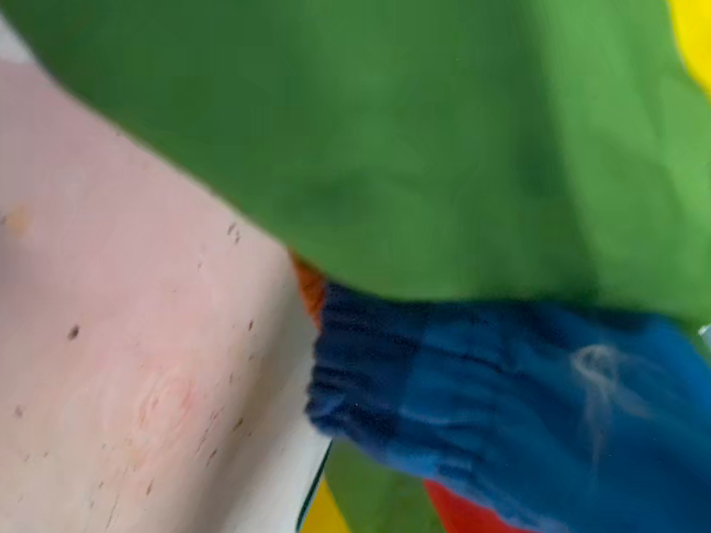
Is point (12,277) further away from the camera than point (76,496)? Reply YES or NO.
NO
How far is point (47,357) from where the picture was taken? Tell me briefly.
The photo places point (47,357) at a depth of 163 millimeters.
Let me know the depth of point (66,373). Answer in a sentence.
The distance between the camera and point (66,373) comes out to 170 millimeters.
What's the camera depth reading for point (11,326)? Answer in a sentence.
The distance between the camera and point (11,326) comes out to 150 millimeters.
Check whether the distance from the camera to point (12,351) is below 100 millimeters. Reply YES or NO.
NO
Looking at this photo, what's the depth of point (47,228)? Tell me briefly.
The scene depth at point (47,228) is 152 millimeters.
